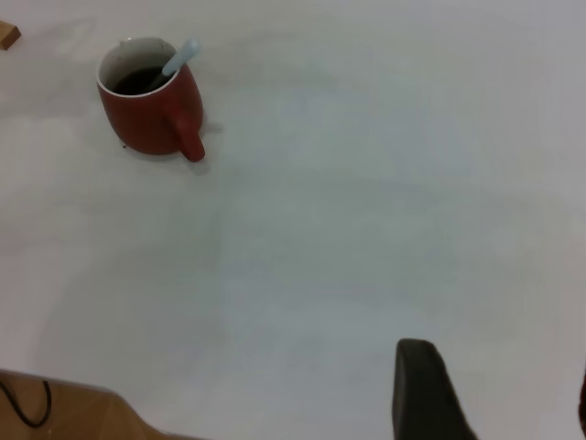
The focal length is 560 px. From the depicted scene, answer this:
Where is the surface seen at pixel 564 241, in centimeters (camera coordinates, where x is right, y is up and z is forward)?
(26.1, -1.6, 53.1)

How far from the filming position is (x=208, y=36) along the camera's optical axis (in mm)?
680

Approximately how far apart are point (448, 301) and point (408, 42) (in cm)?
32.8

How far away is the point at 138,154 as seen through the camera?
0.594 meters

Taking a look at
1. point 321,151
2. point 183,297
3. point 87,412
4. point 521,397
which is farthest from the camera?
point 87,412

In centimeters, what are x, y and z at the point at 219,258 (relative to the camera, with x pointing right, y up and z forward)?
(-6.6, -3.2, 53.1)

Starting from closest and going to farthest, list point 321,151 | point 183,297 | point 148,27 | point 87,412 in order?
point 183,297 → point 321,151 → point 148,27 → point 87,412

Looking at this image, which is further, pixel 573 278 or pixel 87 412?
pixel 87 412

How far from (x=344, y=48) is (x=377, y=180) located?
0.190 metres

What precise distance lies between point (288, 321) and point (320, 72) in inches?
11.91

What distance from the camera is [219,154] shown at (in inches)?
23.29

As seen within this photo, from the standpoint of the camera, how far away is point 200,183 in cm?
57.4

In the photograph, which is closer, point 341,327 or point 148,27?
point 341,327

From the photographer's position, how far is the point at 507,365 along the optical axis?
47.5cm

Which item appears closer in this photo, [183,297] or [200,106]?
[183,297]

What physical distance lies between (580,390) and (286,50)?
18.37 inches

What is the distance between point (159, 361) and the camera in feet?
1.585

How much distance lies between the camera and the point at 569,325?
491mm

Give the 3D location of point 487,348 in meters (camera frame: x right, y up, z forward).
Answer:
(0.171, -0.107, 0.482)

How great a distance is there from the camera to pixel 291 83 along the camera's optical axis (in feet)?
2.094

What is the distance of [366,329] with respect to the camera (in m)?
0.493

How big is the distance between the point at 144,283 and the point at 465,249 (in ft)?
0.996

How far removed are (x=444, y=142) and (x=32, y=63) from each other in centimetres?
48.3
